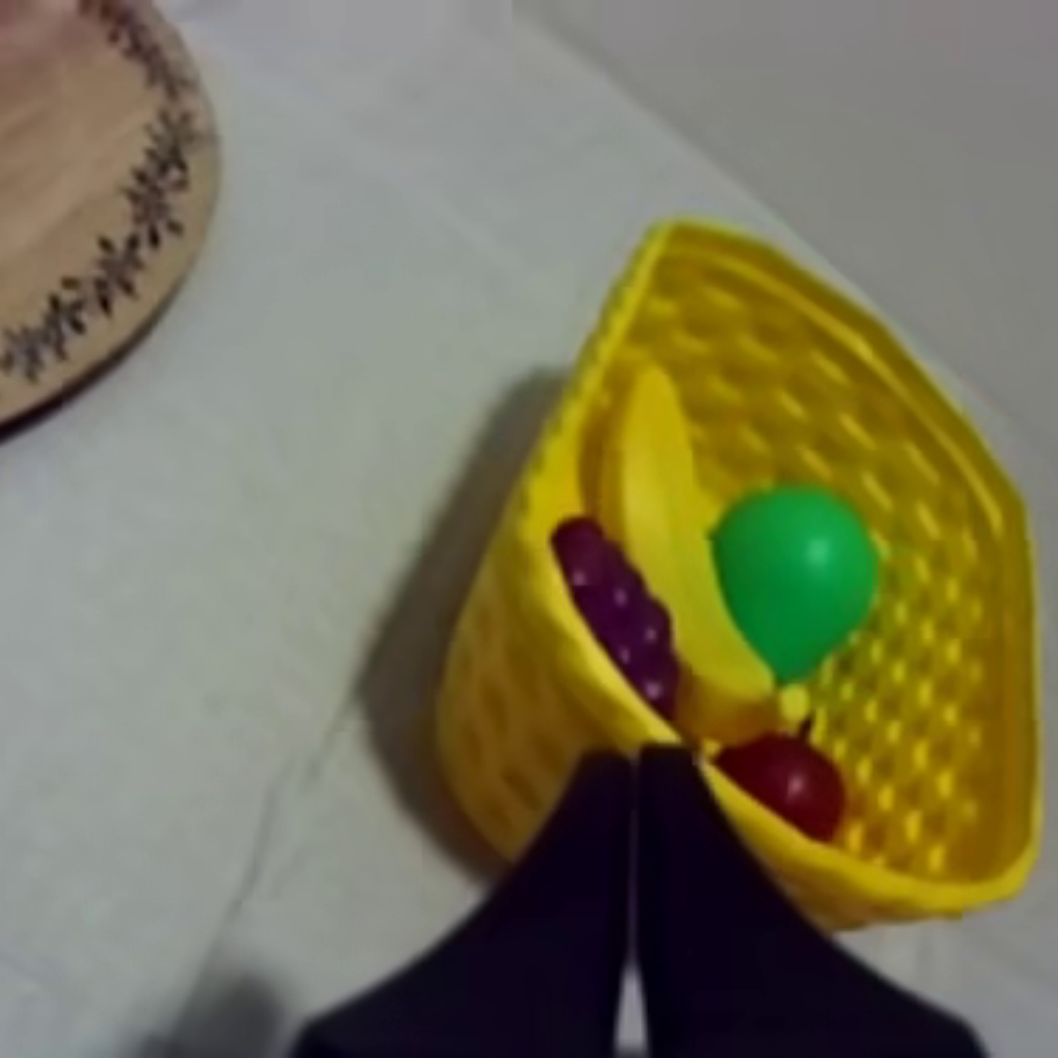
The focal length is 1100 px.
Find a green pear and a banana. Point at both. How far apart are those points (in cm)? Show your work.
Green pear: pixel (794, 572), depth ≈ 38.6 cm
Banana: pixel (659, 507), depth ≈ 37.4 cm
Offset in the image plane ≈ 5.3 cm
Depth offset = 38.6 - 37.4 = 1.2 cm
Straight-line distance = √(offset in the image plane² + depth offset²) = √(5.3² + 1.2²) = 5.4 cm
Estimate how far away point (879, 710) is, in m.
0.391
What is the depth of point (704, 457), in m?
0.432
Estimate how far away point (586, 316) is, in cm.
46.4
